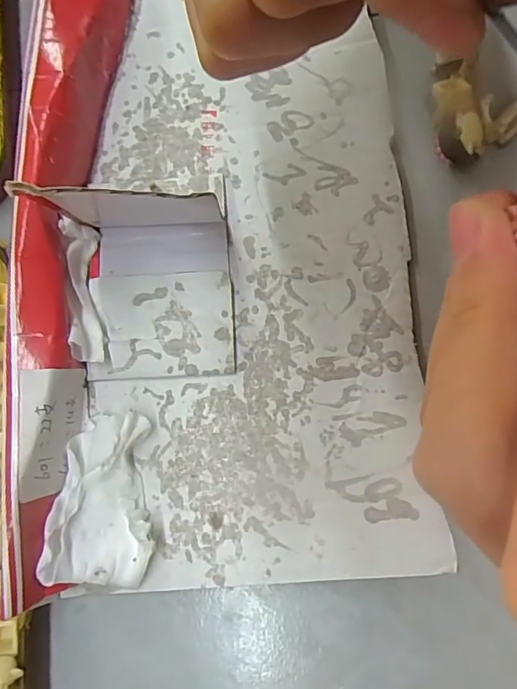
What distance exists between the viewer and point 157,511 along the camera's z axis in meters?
0.164

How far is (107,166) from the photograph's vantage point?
19.4cm

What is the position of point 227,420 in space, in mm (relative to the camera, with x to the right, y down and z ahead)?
(-11, 27, 171)

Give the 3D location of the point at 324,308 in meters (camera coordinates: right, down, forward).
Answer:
(0.023, -0.013, 0.177)

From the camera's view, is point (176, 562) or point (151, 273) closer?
point (176, 562)

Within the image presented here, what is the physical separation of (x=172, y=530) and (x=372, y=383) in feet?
0.275

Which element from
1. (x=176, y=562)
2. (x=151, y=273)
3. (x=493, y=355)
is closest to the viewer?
(x=493, y=355)

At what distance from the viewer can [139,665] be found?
0.516 ft

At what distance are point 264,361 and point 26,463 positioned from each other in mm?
82

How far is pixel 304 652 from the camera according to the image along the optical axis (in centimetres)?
15.4

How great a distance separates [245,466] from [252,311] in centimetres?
5.5

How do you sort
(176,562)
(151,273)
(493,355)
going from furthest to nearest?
1. (151,273)
2. (176,562)
3. (493,355)

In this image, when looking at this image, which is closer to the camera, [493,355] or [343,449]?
[493,355]

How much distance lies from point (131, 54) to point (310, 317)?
0.434ft

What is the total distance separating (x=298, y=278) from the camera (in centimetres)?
18.1

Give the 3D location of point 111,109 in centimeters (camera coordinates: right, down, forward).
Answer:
(-5.9, -9.3, 19.9)

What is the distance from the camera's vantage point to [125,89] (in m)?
0.201

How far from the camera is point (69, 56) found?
17.5 cm

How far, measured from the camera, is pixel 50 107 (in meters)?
0.168

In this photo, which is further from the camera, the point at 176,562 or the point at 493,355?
the point at 176,562

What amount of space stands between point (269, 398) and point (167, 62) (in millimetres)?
142

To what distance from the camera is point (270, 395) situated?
17.2 centimetres

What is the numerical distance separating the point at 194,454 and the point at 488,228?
0.386ft
